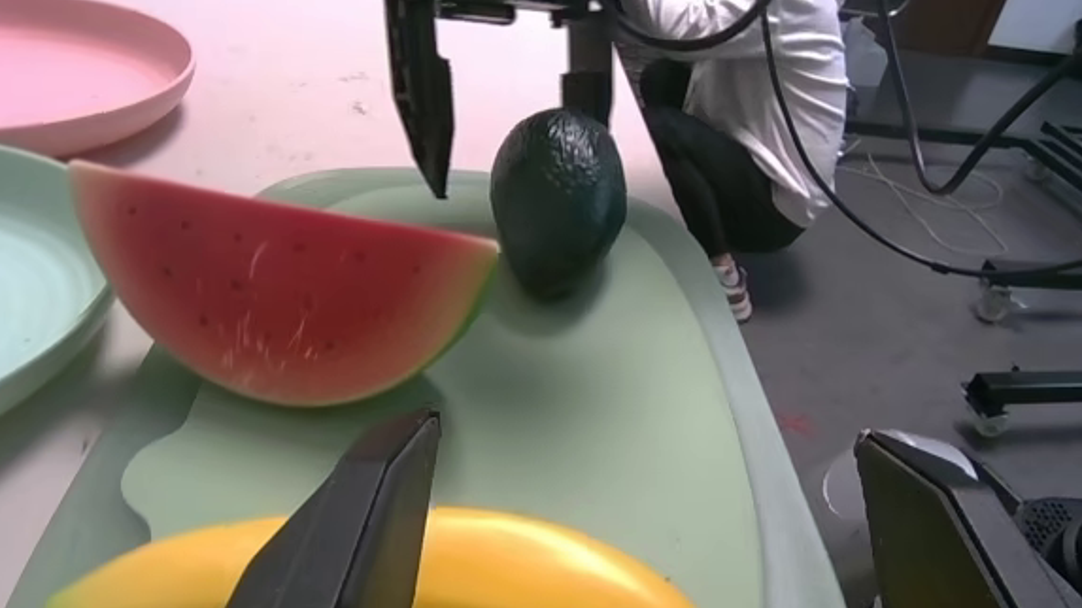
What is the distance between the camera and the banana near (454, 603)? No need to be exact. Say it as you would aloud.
sixteen centimetres

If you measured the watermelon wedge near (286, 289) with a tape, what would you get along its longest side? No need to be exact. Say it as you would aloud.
ten centimetres

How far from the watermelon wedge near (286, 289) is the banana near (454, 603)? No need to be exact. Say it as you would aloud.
ten centimetres

